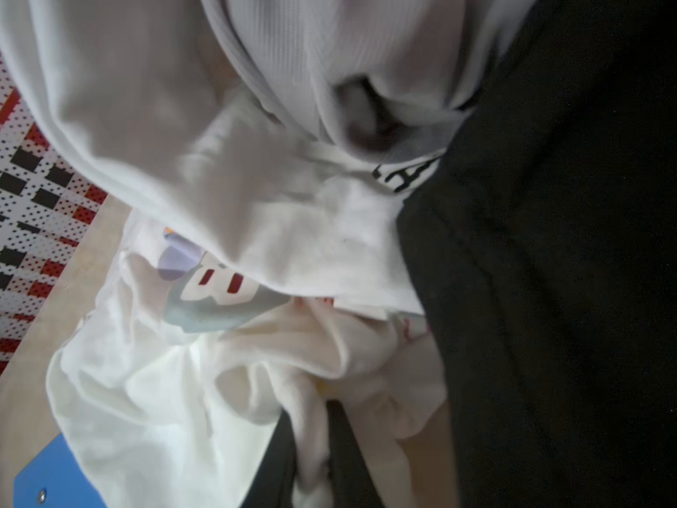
Given the surface at column 122, row 319 and the surface at column 493, row 25, the farther one from the lens is the surface at column 122, row 319.
The segment joining the surface at column 275, row 368 and the surface at column 44, row 212 has a length of 0.45 m.
The straight-line distance between the surface at column 493, row 25 and the surface at column 122, row 319 is 0.17 m.
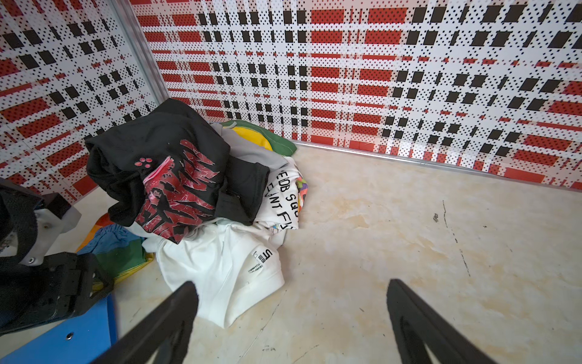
Given the surface at column 239, row 104 and the surface at column 168, row 309, the farther one from the lens is the surface at column 239, row 104.
The segment joining the surface at column 344, row 257 and the surface at column 309, row 178 has a length of 0.19 m.
The straight-line distance between the surface at column 168, row 309 and the surface at column 403, row 311 is 0.09 m.
